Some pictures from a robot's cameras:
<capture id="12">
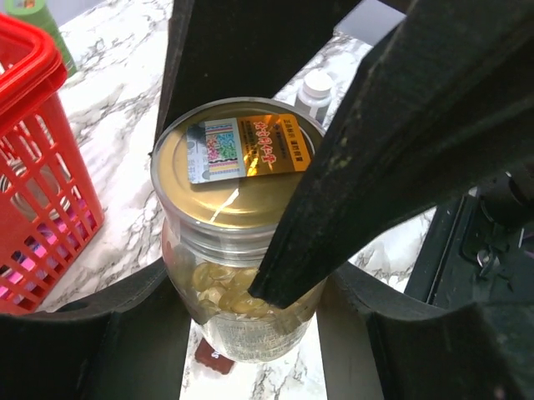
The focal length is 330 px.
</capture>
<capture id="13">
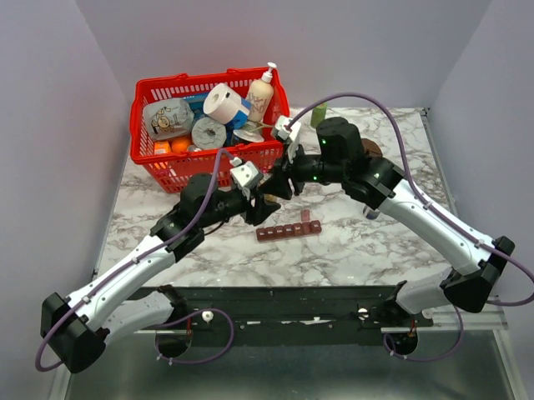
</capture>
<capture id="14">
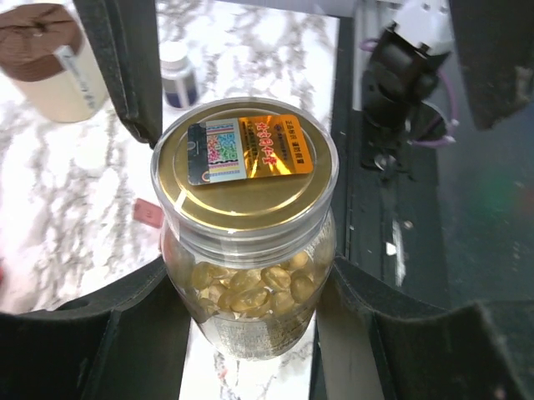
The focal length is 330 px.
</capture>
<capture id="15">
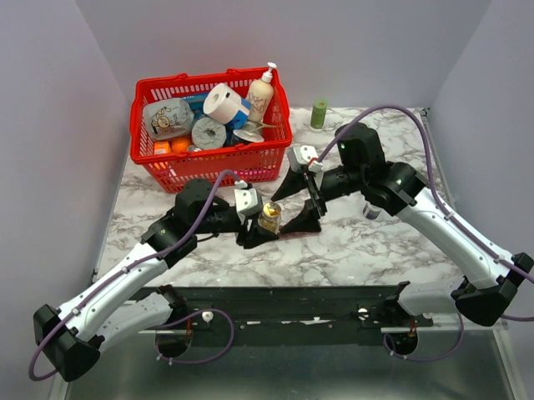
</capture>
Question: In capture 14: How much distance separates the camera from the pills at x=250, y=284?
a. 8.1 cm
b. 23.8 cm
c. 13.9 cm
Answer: a.

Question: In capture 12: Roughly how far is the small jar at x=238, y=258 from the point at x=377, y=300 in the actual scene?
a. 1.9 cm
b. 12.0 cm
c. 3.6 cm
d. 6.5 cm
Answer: c.

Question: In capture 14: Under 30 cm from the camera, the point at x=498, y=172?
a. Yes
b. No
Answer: b.

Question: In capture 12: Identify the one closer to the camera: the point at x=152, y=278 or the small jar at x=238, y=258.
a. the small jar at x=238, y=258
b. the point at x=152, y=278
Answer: a.

